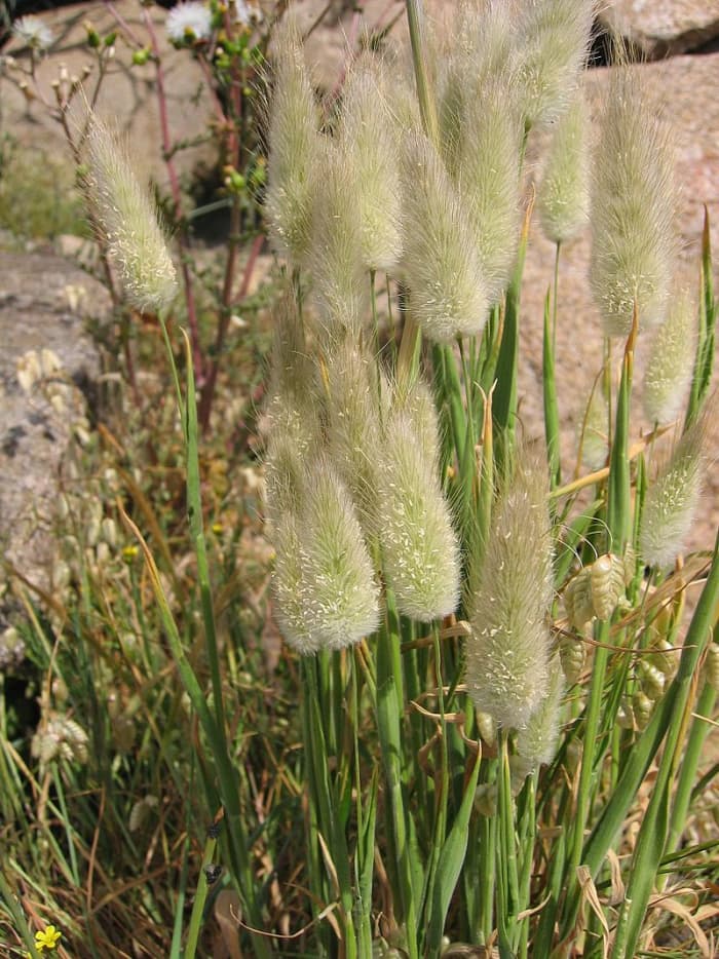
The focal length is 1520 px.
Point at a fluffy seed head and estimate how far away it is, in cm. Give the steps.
Pixel: (513, 606)
Endpoints: (502, 725), (525, 462)
Size in pixels = sqrt((525 - 502)**2 + (725 - 462)**2) = 264 px
Physical size ~ 4.8 cm
Distance from the camera = focal length * physical size / size in pixels = 1520 * 4.8 / 264 = 27.6 cm
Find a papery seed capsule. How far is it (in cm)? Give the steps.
Pixel: (606, 584)
Endpoints: (603, 618), (610, 552)
Size in pixels = sqrt((610 - 603)**2 + (618 - 552)**2) = 66 px
Physical size ~ 1.3 cm
Distance from the camera = focal length * physical size / size in pixels = 1520 * 1.3 / 66 = 29.9 cm
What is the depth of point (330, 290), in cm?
30.2
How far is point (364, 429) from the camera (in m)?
0.292
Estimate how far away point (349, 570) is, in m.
0.282
